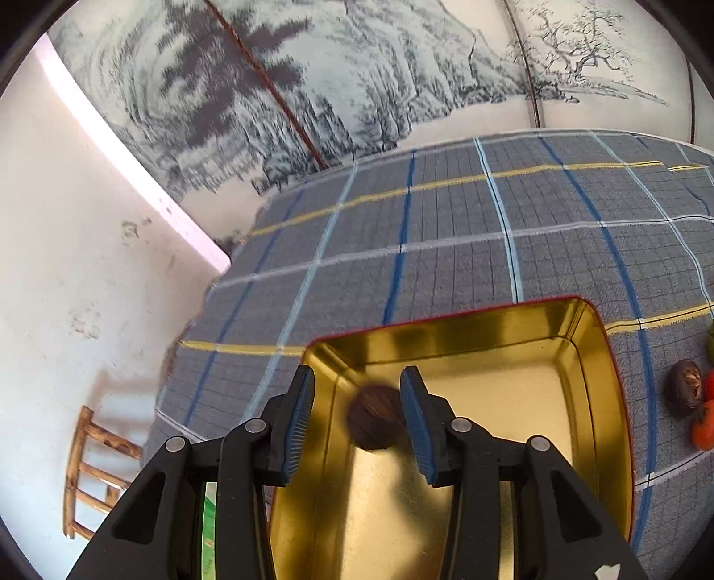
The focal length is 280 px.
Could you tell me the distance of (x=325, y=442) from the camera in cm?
17.0

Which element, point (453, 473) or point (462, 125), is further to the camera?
point (462, 125)

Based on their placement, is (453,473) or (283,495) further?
(283,495)

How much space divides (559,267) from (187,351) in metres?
0.44

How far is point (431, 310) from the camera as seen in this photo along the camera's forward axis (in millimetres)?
207

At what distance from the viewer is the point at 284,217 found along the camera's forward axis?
0.43m

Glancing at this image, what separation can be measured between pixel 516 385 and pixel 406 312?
0.10 meters

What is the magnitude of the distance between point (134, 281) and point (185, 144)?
1.435 ft

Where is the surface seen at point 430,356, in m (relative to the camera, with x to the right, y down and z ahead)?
(0.051, 0.035, 0.176)

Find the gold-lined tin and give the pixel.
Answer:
[594, 366]

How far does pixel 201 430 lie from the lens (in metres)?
0.23

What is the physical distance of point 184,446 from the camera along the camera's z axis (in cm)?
6.3

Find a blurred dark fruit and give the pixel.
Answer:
[373, 417]

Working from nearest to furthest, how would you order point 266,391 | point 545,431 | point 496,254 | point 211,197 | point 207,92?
point 545,431, point 496,254, point 266,391, point 207,92, point 211,197

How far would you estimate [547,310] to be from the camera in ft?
0.40

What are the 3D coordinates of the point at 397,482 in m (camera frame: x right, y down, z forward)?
(0.026, 0.110, 0.142)

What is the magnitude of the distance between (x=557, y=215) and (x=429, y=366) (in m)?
0.19

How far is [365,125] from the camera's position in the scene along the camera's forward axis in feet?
1.57

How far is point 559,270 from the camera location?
17.2 centimetres
